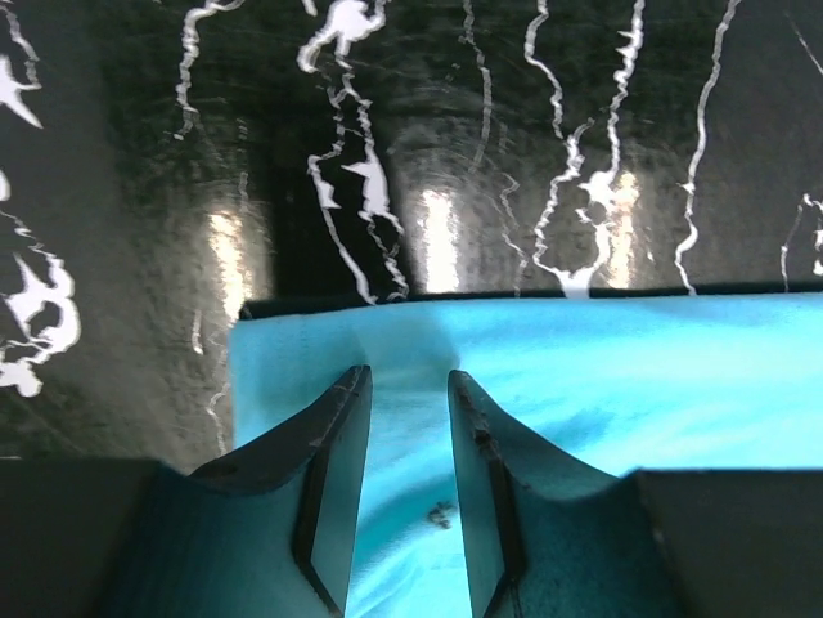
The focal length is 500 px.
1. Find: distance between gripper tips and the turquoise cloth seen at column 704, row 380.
Around 10.2 centimetres, I'd say.
